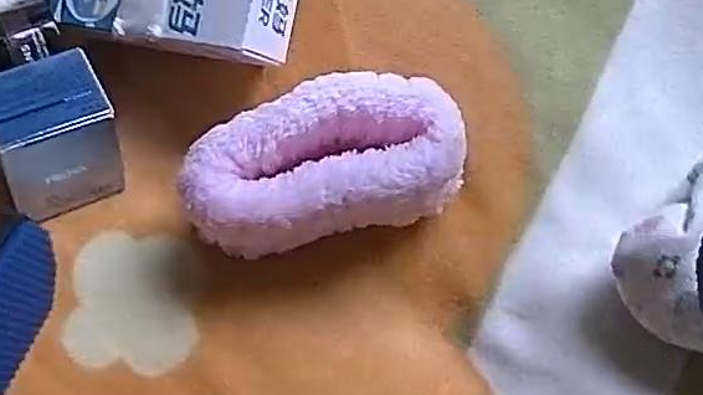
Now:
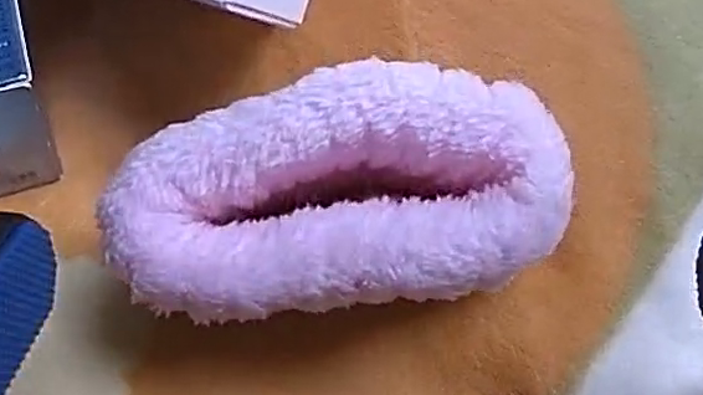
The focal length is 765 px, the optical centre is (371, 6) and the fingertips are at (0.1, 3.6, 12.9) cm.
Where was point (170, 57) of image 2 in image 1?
[194, 97]
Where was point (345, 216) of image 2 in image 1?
[332, 163]
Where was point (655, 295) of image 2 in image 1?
[542, 219]
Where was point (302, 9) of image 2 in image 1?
[284, 52]
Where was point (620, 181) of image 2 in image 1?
[508, 148]
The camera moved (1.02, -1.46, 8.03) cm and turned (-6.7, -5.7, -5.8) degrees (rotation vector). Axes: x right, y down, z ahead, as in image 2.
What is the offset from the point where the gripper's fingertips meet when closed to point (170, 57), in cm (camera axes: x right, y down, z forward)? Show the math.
Match in image 1: (194, 97)
Lens distortion: small
Without the rotation = (194, 97) rotated by (6.7, 5.7, 5.8) degrees = (270, -8)
Disparity in x = 270 - 170 = 100 px
Pixels from centre = 270 - 371 = -101 px
Depth = (focal length * move right - pixels from centre * move ahead) / disparity = (765 * 1.02 - (-101) * 8.03) / 100 = (780.3 - (-811.03)) / 100 = 1591.33 / 100 = 15.9 cm
Right of the camera = (x - centre x) * depth / focal length = (170 - 371) * 15.9 / 765 = -4.2 cm
Down from the camera = (y - centre y) * depth / focal length = (57 - 6) * 15.9 / 765 = 1.1 cm
From the fingertips = (right, down, depth) - fingertips = (-4.2, 1.1, 15.9) - (0.1, 3.6, 12.9) = (-4.3, -2.5, 3.0) cm
Between the fingers? no
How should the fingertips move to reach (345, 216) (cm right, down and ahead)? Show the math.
Match in image 1: (332, 163)
Lens distortion: small
Without the rotation = (332, 163) rotated by (6.7, 5.7, 5.8) degrees = (397, 71)
Disparity in y = 71 - 216 = -145 px
Pixels from centre = 71 - 6 = 65 px
Depth = (focal length * move down - pixels from centre * move ahead) / disparity = (765 * (-1.46) - 65 * 8.03) / (-145) = (-1116.9 - 521.95) / (-145) = -1638.85 / (-145) = 11.3 cm
Right of the camera = (x - centre x) * depth / focal length = (345 - 371) * 11.3 / 765 = -0.4 cm
Down from the camera = (y - centre y) * depth / focal length = (216 - 6) * 11.3 / 765 = 3.1 cm
From the fingertips = (right, down, depth) - fingertips = (-0.4, 3.1, 11.3) - (0.1, 3.6, 12.9) = (-0.5, -0.5, -1.6) cm
Between the fingers? yes
